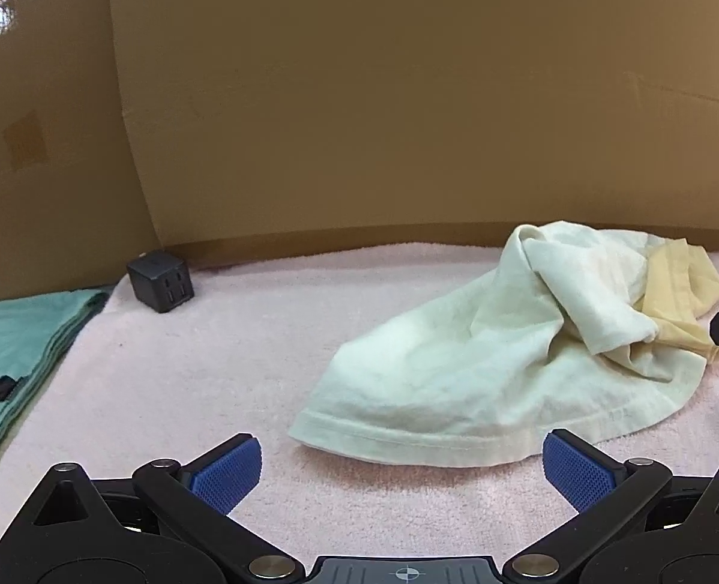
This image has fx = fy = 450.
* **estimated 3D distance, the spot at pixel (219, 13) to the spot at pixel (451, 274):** 298 millimetres
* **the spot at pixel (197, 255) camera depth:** 437 millimetres
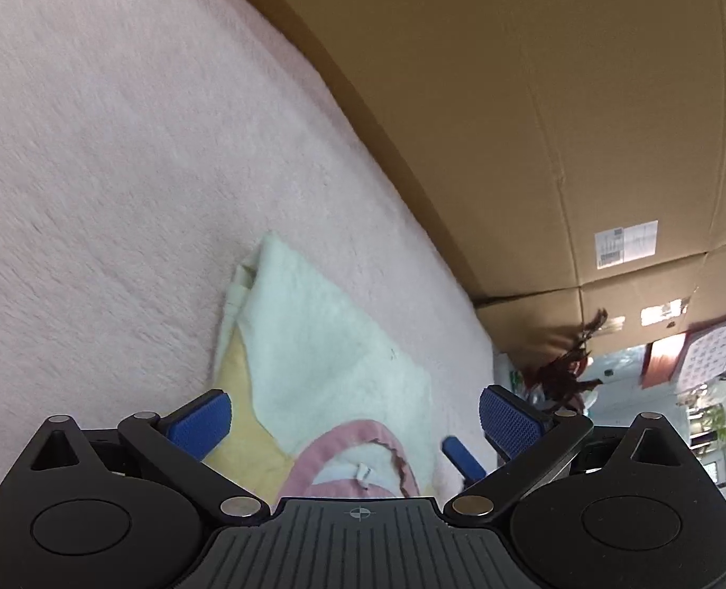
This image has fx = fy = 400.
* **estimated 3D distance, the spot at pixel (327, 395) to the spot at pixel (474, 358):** 354 millimetres
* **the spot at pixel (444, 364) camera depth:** 414 millimetres
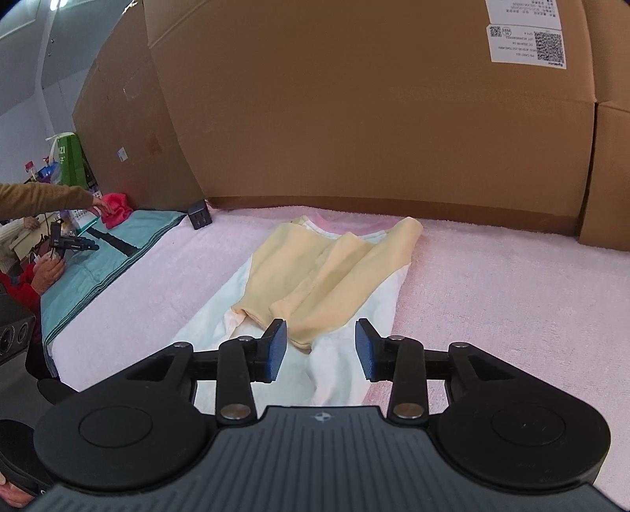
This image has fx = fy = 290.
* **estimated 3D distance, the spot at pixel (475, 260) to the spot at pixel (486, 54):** 202 millimetres
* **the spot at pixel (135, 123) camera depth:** 574 millimetres
